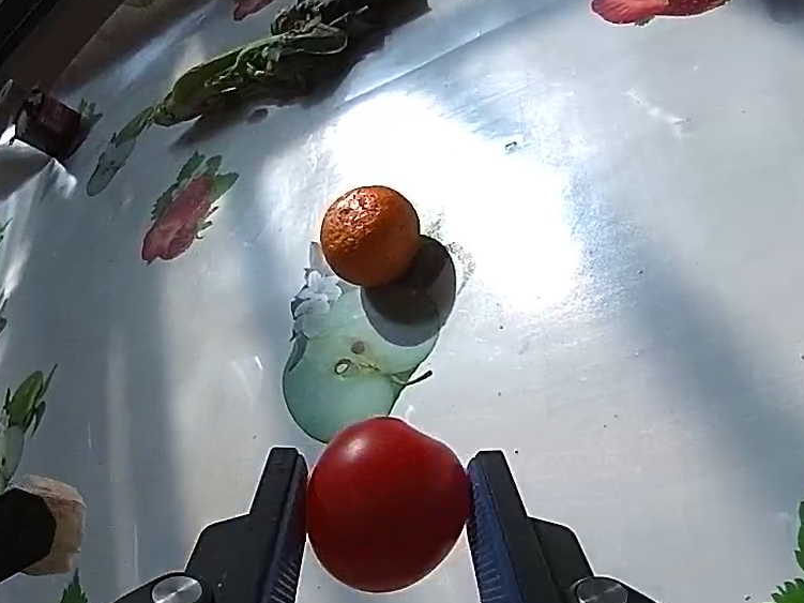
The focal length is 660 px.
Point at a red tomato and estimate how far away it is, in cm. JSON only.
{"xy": [387, 492], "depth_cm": 10.9}
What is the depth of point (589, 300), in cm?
16.7
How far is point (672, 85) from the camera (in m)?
0.187
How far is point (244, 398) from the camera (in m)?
0.230
